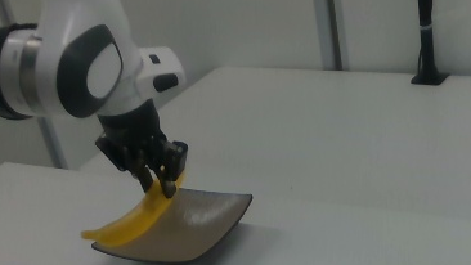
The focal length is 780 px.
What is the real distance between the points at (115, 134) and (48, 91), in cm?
18.0
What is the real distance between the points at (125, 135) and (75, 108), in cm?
15.6
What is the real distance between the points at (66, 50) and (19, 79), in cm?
6.1
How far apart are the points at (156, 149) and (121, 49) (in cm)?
16.4
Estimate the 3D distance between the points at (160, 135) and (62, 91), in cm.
22.3
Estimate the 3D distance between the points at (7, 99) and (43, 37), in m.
0.082
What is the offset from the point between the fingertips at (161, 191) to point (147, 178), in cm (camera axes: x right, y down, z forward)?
-1.9, -1.8, -0.7
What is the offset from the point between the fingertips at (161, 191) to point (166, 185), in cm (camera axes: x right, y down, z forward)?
1.4, -0.5, -3.2
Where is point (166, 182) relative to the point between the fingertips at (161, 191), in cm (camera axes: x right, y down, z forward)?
1.5, -1.1, -3.5
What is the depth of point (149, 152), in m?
1.076
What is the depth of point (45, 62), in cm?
84.3
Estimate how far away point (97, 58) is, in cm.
87.0
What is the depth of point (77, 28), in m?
0.867
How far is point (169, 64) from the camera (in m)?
1.001
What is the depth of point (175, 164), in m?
1.074
